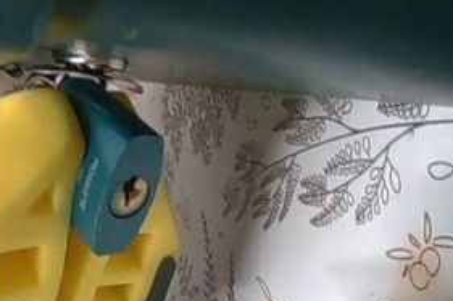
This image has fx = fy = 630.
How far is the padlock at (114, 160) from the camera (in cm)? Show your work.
Actual size ≈ 3.0 cm
Edges: (108, 91), (123, 250)
Size in pixels = √((123 − 108)² + (250 − 91)²) = 160 px
Depth = focal length × actual size / size in pixels = 630 × 3.0 / 160 = 11.8 cm
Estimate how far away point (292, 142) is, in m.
0.152
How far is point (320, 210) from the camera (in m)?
0.140
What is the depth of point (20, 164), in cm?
10.8
